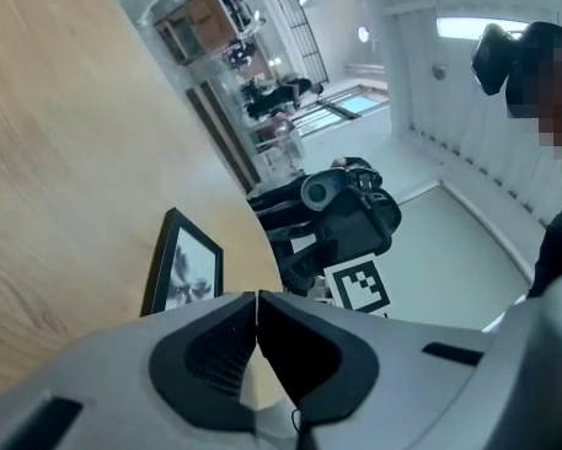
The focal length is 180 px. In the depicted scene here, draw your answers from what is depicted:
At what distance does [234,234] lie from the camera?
0.383 m

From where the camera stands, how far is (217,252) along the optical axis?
11.01 inches

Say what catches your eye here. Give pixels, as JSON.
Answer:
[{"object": "table", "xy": [12, 132]}]

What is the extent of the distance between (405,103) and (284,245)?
3.065 meters

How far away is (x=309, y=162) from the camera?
3.268 meters

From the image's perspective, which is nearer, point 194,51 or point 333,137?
point 194,51

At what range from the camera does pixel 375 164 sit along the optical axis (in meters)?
2.714

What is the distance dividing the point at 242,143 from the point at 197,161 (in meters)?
2.171

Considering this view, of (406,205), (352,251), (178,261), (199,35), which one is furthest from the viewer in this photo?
(406,205)

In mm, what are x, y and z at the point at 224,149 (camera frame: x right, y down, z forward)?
(-628, -857, 1922)

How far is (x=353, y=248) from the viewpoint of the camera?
1.024m

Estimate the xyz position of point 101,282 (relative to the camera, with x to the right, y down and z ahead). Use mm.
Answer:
(-130, 48, 99)

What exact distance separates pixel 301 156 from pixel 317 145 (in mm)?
585

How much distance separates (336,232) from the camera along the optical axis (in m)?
1.141

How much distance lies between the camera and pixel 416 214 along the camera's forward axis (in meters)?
2.183

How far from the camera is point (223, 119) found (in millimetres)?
1924

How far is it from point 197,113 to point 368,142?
2.862m
